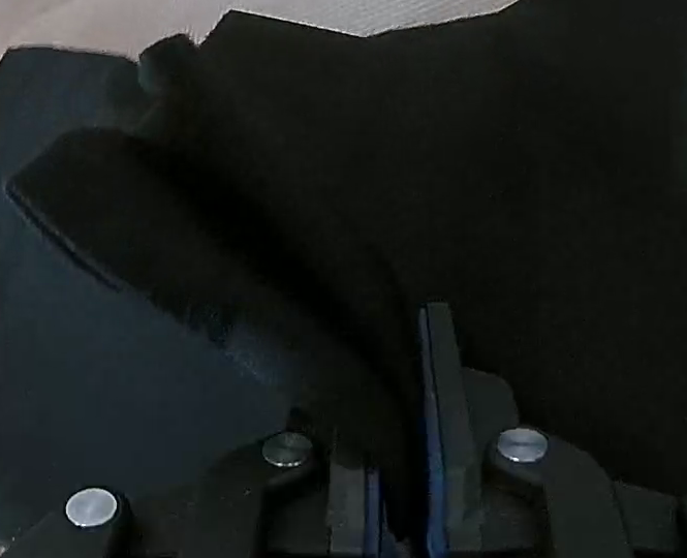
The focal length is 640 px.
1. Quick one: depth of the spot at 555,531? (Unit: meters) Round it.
0.07 meters.
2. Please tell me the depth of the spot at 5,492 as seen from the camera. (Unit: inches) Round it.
7 inches.
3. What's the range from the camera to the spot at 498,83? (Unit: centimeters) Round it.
15 centimeters.
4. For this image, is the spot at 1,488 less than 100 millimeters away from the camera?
No.
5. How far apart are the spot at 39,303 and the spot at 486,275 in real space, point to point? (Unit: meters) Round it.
0.16 meters.
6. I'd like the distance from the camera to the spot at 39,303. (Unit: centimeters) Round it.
21 centimeters.
